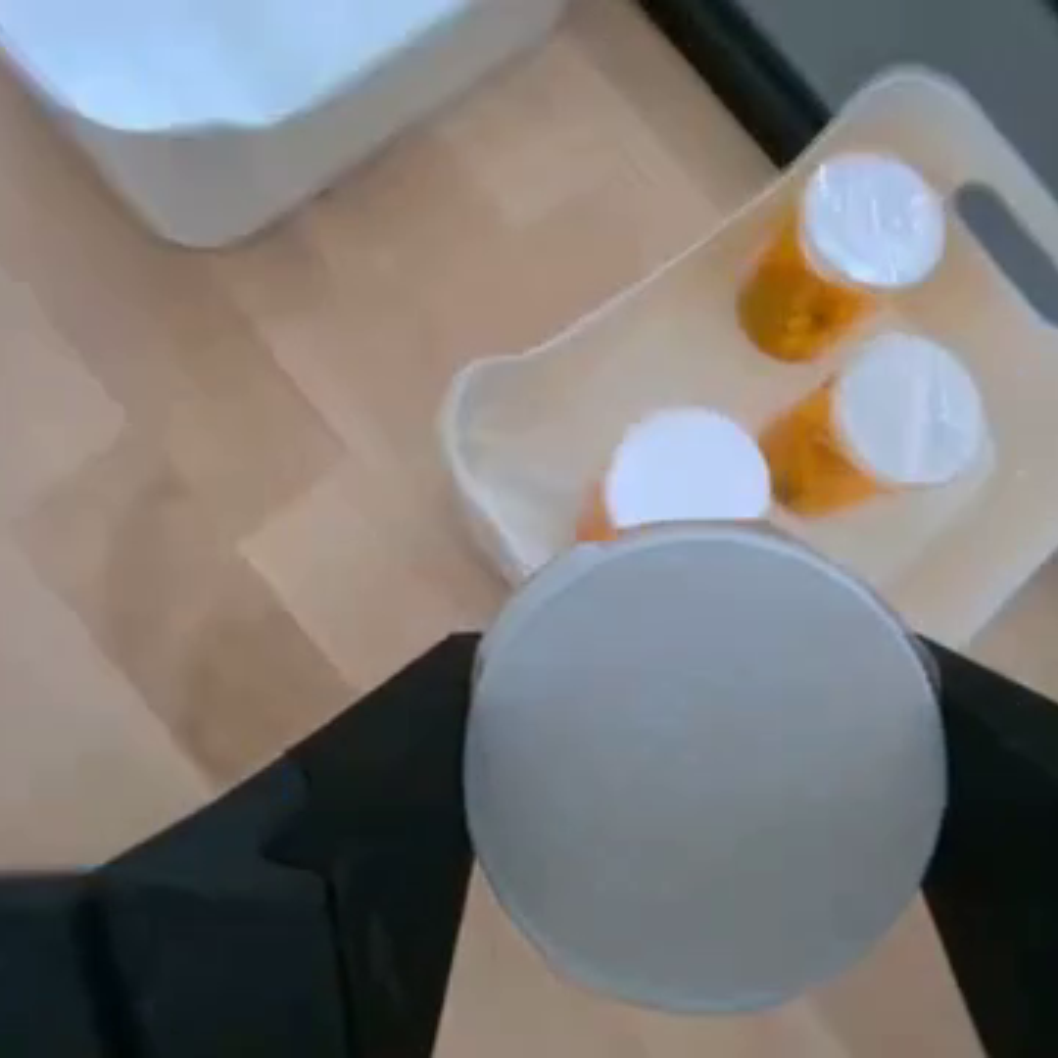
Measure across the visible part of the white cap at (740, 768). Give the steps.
True size: about 4.5 cm
Opposite edges: (465, 768), (944, 768)
Size in the image = 944 - 465 = 479 px
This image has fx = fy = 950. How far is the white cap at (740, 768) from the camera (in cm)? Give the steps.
Distance = focal length * true size / size in the image = 950 * 4.5 / 479 = 8.9 cm
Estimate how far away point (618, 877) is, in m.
0.088
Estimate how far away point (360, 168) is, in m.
0.324
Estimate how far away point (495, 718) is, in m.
0.090
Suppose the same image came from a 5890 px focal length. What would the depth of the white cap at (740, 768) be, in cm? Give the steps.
Distance = focal length * true size / size in the image = 5890 * 4.5 / 479 = 55.3 cm
